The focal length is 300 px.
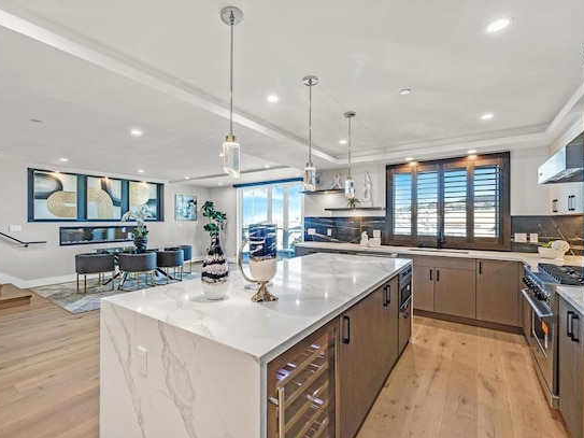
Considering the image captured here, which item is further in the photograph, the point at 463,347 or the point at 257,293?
the point at 463,347

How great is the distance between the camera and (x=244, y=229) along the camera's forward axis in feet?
29.1

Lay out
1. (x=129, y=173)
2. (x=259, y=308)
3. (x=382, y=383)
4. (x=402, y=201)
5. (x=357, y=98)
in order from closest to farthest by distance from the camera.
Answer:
1. (x=259, y=308)
2. (x=382, y=383)
3. (x=357, y=98)
4. (x=402, y=201)
5. (x=129, y=173)

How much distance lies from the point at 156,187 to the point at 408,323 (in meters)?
7.43

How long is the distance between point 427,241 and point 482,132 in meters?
1.69

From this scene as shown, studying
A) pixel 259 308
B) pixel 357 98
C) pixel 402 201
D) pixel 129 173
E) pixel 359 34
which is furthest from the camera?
pixel 129 173

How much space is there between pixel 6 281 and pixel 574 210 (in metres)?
8.83

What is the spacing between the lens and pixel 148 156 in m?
5.35

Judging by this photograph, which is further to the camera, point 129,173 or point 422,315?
point 129,173

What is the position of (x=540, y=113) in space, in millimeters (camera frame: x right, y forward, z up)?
(2626, 3294, 1117)

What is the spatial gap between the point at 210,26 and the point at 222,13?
0.15 m

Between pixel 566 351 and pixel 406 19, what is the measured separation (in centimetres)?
227

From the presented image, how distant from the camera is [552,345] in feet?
7.18

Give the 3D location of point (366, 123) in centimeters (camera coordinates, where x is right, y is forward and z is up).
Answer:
(87, 359, 113)

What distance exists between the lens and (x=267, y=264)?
1.57 m

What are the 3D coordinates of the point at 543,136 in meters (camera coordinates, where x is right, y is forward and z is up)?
(3.01, 3.73, 0.99)

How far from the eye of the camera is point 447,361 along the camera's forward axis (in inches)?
115

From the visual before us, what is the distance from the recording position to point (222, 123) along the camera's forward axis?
304cm

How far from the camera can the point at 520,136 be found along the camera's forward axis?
387 cm

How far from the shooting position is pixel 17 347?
3021mm

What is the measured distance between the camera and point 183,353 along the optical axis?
1.19 m

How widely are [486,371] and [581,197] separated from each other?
6.84 feet

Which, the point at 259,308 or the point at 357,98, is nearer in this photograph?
the point at 259,308
